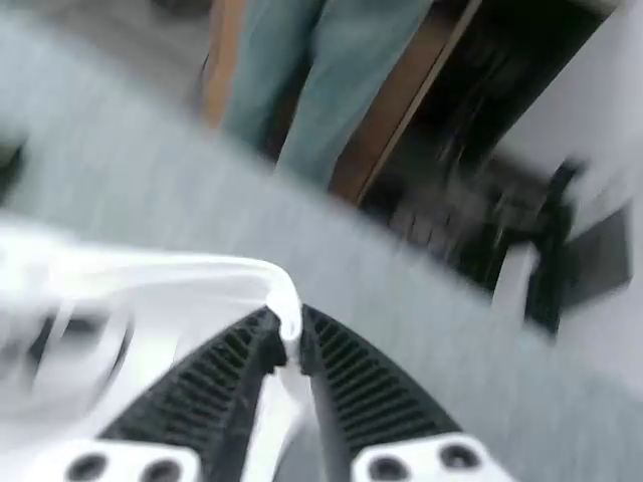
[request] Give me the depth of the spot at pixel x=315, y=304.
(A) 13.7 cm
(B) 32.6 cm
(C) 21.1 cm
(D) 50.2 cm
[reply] (B)
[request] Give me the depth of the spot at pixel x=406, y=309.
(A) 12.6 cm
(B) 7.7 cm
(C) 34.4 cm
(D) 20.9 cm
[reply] (C)
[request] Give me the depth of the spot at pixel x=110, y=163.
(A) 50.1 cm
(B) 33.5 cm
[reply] (B)
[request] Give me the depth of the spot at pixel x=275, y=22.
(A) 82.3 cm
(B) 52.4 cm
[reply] (A)
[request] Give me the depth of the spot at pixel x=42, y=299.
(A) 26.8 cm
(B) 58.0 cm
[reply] (A)
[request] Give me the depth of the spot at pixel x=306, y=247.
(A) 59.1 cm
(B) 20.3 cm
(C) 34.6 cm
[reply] (C)
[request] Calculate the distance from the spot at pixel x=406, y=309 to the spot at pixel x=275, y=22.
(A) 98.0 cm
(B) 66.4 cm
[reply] (B)
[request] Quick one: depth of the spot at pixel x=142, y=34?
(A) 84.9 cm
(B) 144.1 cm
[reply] (B)
